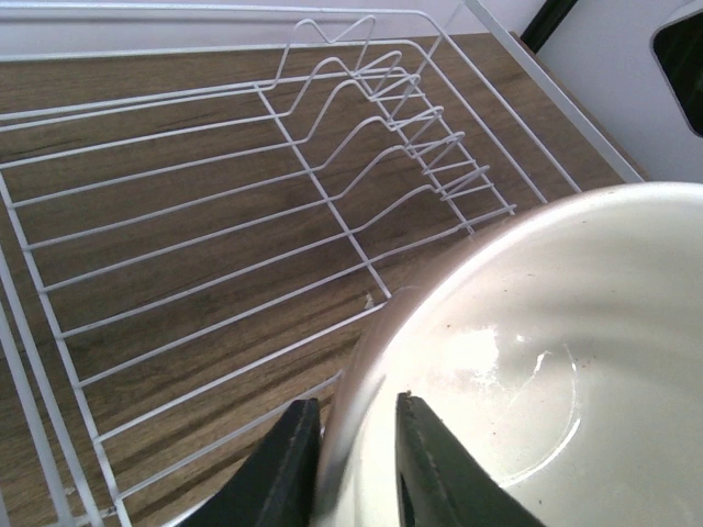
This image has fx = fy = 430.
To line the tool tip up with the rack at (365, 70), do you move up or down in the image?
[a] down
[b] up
b
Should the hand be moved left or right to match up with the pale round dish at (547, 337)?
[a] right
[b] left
a
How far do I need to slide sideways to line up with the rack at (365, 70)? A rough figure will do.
Right by 1 centimetre
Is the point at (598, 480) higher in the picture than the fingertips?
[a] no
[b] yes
a
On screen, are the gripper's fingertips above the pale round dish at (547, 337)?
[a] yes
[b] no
b
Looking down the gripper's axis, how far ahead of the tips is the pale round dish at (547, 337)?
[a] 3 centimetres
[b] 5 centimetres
b
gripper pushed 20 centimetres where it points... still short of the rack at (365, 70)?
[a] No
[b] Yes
b
